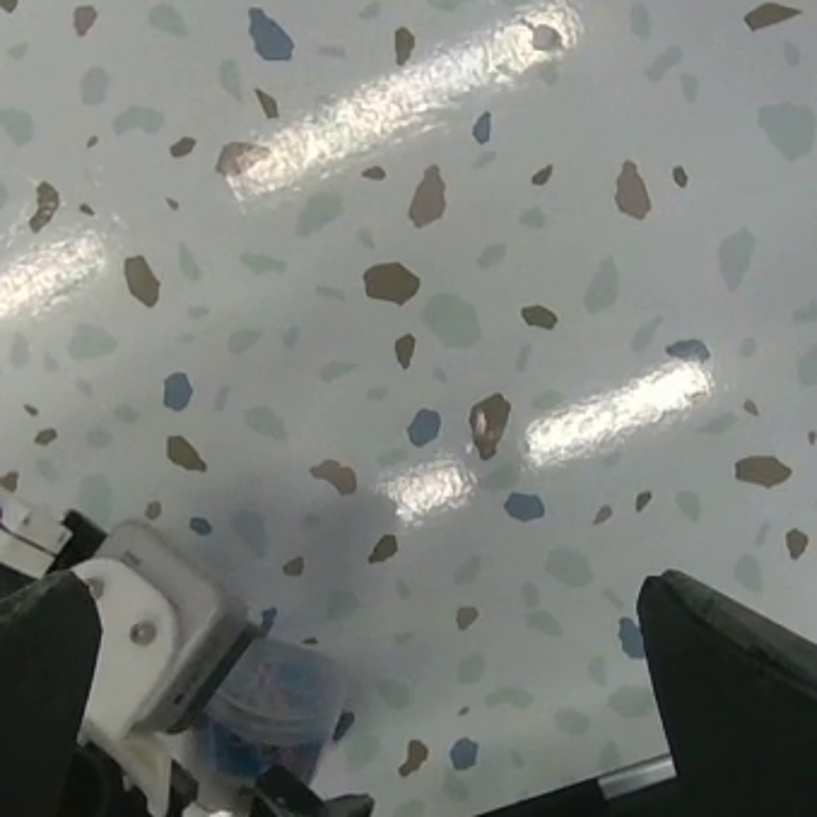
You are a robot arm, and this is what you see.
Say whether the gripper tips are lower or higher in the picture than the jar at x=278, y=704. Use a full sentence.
In the picture, the gripper tips appear higher than the jar at x=278, y=704.
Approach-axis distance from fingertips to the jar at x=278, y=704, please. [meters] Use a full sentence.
The jar at x=278, y=704 lies ahead of the gripper tips, along the gripper axis, by 0.085 m.
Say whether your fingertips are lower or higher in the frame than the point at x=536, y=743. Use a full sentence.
In the frame, the fingertips appear higher than the point at x=536, y=743.
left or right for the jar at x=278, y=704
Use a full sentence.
The lateral correction needed for the jar at x=278, y=704 is to the left.
